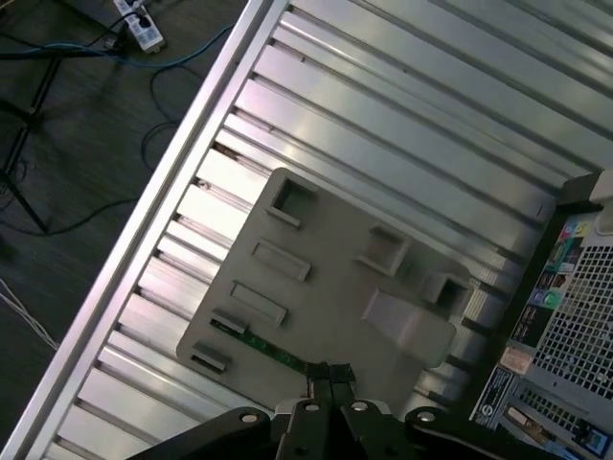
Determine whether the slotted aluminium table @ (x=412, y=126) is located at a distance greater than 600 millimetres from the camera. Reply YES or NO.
NO
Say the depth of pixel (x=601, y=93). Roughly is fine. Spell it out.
three hundred eighty-four millimetres
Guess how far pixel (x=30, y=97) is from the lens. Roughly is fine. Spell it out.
one thousand one hundred sixty-one millimetres
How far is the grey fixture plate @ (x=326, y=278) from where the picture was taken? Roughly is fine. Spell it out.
three hundred sixty-one millimetres
